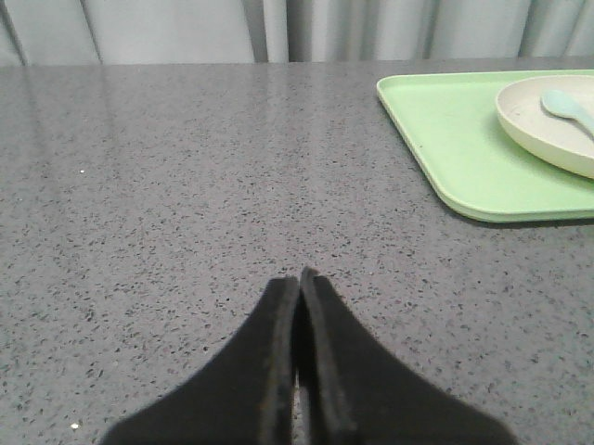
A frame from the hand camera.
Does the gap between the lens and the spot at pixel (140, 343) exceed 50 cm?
no
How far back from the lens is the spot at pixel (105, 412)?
18.7 cm or so.
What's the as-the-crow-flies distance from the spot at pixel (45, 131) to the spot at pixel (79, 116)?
Somewhere around 3.8 cm.
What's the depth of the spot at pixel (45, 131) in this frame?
Roughly 41.9 cm from the viewpoint.
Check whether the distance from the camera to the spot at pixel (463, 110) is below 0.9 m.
yes
